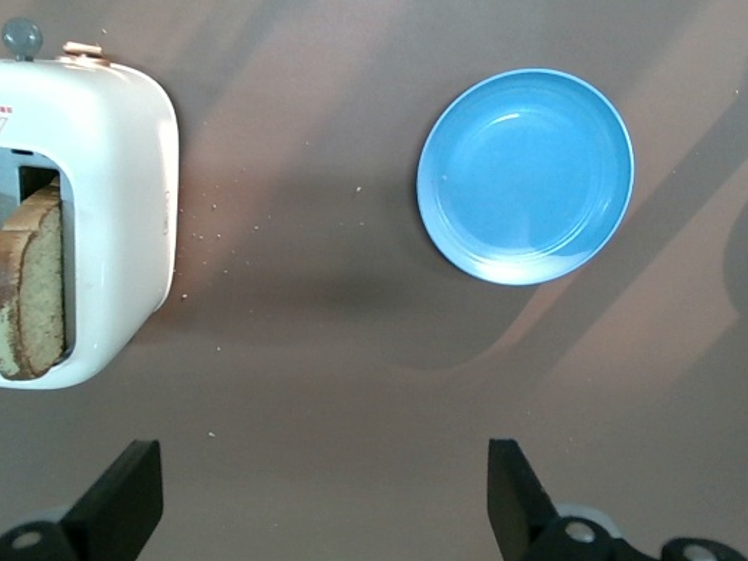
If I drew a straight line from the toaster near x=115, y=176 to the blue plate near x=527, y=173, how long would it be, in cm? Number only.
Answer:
35.5
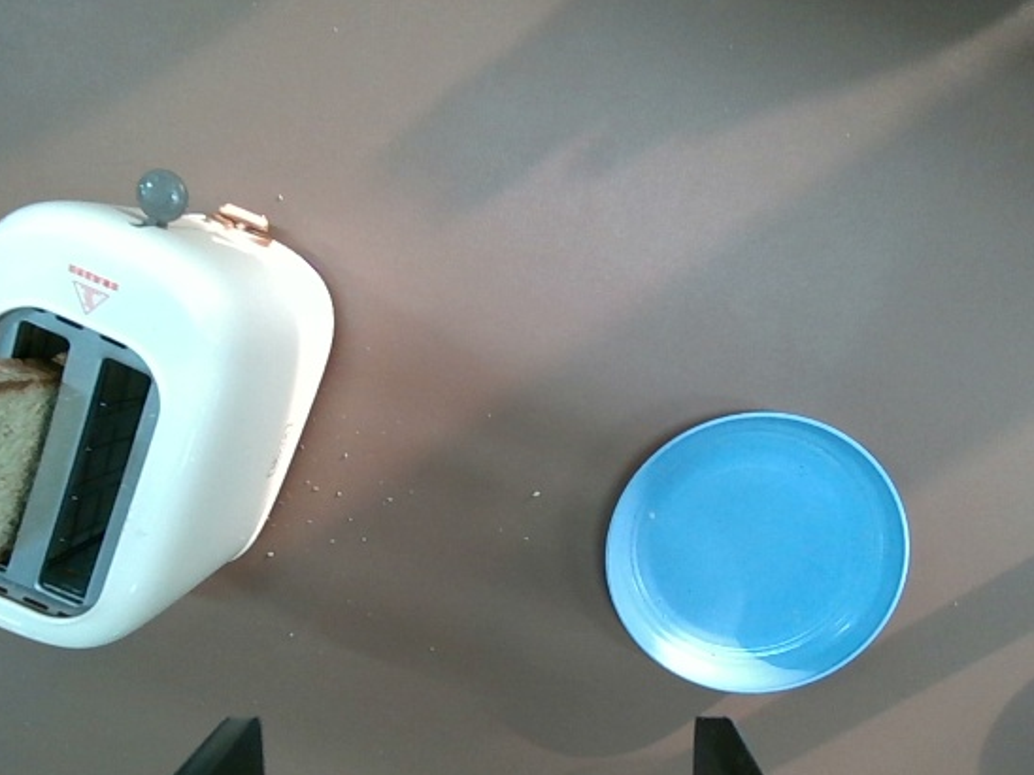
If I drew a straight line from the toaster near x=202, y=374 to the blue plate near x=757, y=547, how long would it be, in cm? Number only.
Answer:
36.7
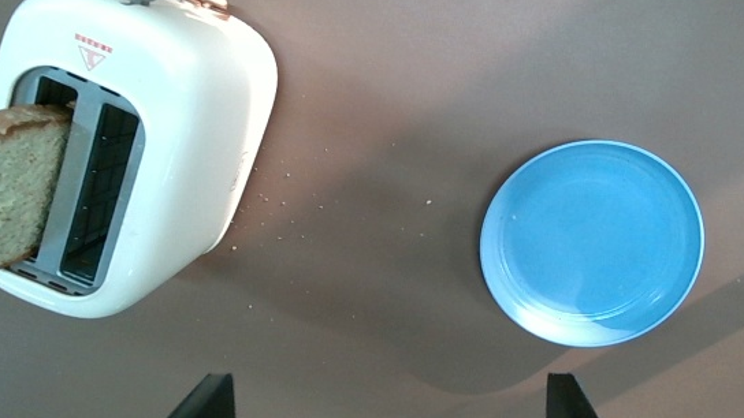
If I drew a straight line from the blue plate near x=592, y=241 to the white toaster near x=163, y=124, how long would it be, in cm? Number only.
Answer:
37.3
